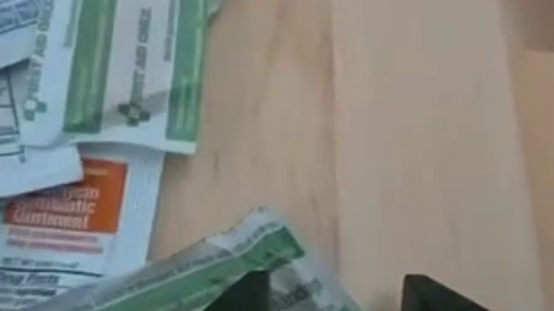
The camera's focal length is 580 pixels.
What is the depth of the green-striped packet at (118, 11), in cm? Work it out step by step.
True span ≈ 3.4 cm
Endpoints: (42, 5), (206, 19)
Span in pixels = √((206 − 42)² + (19 − 5)²) = 165 px
Distance from the camera = focal length × true span ÷ span in pixels = 580 × 3.4 ÷ 165 = 12.0 cm
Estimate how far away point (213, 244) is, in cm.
11.4
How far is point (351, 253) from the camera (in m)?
0.117
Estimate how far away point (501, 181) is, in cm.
12.8
